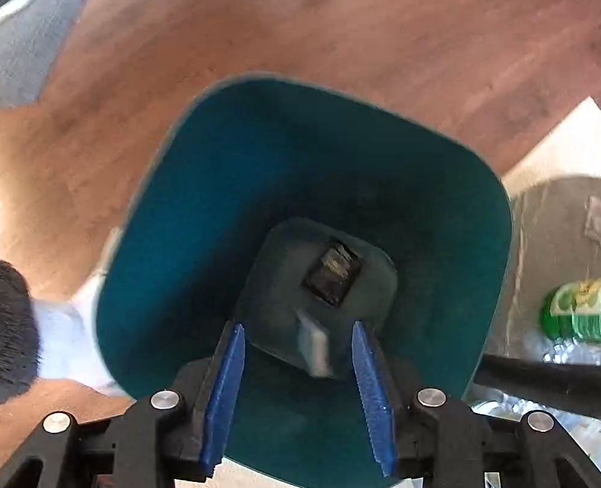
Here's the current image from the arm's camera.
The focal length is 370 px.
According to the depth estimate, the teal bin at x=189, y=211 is 28.2cm from the camera.
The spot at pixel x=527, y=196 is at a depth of 35.0cm.
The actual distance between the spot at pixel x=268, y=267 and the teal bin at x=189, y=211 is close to 20.1cm.
